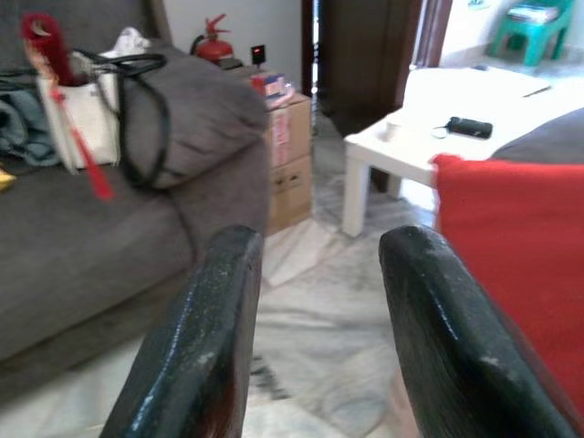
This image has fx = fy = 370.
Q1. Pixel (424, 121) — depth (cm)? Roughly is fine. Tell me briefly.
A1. 101 centimeters, roughly.

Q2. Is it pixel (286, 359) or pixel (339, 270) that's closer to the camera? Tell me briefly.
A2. Pixel (286, 359), by the look of it.

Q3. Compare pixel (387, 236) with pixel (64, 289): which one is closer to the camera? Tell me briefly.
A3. Should be pixel (387, 236).

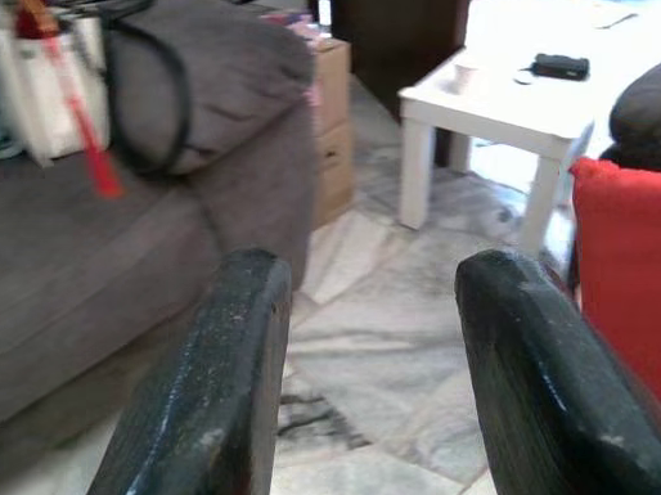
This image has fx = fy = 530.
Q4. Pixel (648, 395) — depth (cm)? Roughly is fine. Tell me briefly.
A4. 6 centimeters, roughly.

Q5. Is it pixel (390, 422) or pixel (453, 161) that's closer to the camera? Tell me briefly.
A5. Pixel (390, 422), by the look of it.

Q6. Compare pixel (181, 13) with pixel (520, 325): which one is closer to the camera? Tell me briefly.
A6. Should be pixel (520, 325).

